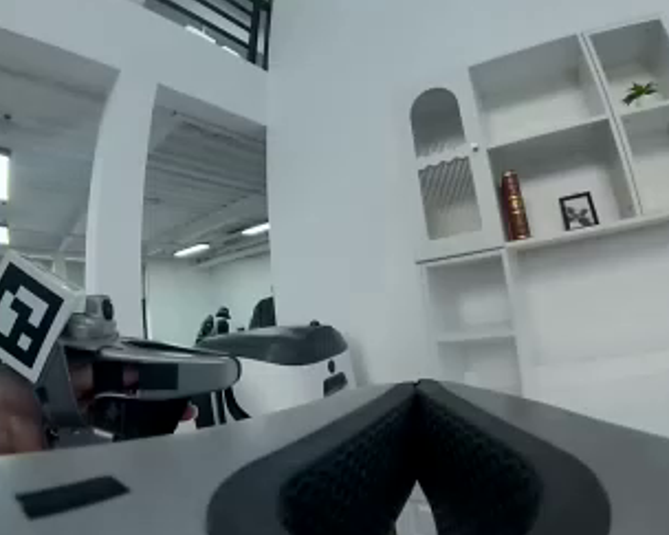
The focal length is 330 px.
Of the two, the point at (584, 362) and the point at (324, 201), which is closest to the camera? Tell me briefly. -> The point at (584, 362), by the look of it.
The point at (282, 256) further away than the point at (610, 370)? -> Yes.
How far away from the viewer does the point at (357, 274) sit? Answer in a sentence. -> Its depth is about 158.3 centimeters.
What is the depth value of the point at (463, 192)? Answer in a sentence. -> It's 97.1 centimeters away.
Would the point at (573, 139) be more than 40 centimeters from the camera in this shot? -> Yes.
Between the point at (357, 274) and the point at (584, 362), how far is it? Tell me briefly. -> About 103.0 centimeters apart.
